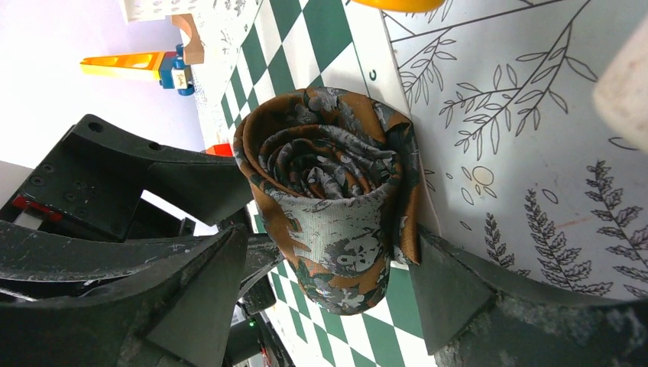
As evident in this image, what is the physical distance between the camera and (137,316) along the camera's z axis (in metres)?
0.07

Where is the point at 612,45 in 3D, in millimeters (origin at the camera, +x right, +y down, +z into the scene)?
(64, -32, 74)

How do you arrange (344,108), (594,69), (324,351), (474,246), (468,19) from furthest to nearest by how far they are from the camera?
(324,351), (344,108), (474,246), (468,19), (594,69)

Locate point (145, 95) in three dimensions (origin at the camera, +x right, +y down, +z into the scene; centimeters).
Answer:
(-35.1, -17.8, 63.4)

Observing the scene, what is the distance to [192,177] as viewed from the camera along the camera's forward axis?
20.2cm

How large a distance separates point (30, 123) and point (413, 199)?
70.9 centimetres

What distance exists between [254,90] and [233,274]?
0.21 meters

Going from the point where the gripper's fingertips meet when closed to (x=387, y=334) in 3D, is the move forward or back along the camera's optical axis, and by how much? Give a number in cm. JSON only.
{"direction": "forward", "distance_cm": 4.9}

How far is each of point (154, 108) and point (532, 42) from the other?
697 millimetres

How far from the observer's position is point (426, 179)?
13.7cm

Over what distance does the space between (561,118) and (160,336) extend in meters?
0.11

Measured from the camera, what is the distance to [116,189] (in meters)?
0.19

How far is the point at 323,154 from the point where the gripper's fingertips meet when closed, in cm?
3.3

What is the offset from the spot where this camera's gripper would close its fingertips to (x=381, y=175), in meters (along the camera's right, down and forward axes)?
(0.023, -0.023, -0.015)

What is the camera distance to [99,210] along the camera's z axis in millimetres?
176

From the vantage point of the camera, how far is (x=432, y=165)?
0.430ft

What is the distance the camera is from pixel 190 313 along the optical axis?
0.292 ft

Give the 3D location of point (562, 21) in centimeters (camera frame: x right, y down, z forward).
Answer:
(5.8, -4.1, 8.1)

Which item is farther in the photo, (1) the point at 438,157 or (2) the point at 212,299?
(1) the point at 438,157

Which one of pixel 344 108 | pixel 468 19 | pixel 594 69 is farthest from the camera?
pixel 344 108

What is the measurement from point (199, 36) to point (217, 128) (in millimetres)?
126

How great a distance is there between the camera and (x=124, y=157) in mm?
188

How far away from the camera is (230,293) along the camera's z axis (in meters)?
0.12

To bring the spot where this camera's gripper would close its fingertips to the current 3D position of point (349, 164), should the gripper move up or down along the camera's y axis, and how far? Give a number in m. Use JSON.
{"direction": "up", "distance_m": 0.028}

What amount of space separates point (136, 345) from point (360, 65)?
135 millimetres

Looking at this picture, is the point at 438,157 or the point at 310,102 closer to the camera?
the point at 438,157

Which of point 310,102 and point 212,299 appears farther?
point 310,102
